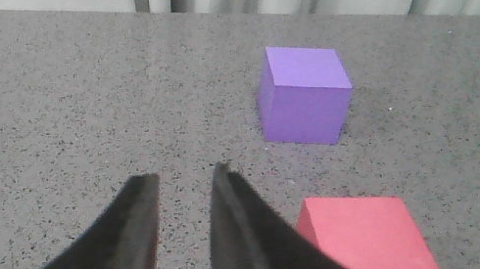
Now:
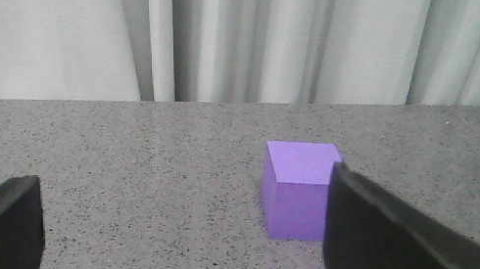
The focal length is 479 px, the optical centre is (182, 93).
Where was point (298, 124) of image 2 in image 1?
[297, 34]
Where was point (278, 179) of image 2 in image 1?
[276, 83]
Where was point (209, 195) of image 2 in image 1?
[205, 101]
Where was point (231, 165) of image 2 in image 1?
[228, 74]
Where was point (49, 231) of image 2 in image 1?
[46, 135]
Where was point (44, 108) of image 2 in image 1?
[36, 18]
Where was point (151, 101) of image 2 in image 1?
[146, 12]
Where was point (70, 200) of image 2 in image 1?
[66, 106]
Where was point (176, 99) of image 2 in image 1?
[172, 10]
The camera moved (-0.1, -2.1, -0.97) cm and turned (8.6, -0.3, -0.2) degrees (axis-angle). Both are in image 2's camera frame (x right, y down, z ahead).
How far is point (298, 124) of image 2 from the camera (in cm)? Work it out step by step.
Same point in image 1: (297, 34)
Lens distortion: small
With the camera's turn undone = (297, 34) rotated by (-8.6, 0.3, 0.2) degrees = (299, 107)
Disparity in y = 107 - 124 = -17 px
Pixels from centre = 107 - 93 = 14 px
Depth = (focal length · move down - pixels from centre · move ahead) / disparity = (479 · (-2.1) - 14 · (-0.97)) / (-17) = (-1005.9 - (-13.58)) / (-17) = -992.32 / (-17) = 58.4 cm
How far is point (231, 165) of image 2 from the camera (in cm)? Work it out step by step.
Same point in image 1: (228, 74)
Lens distortion: small
With the camera's turn undone = (228, 74) rotated by (-8.6, 0.3, 0.2) degrees = (231, 146)
Disparity in y = 146 - 165 = -19 px
Pixels from centre = 146 - 93 = 53 px
Depth = (focal length · move down - pixels from centre · move ahead) / disparity = (479 · (-2.1) - 53 · (-0.97)) / (-19) = (-1005.9 - (-51.41)) / (-19) = -954.49 / (-19) = 50.2 cm
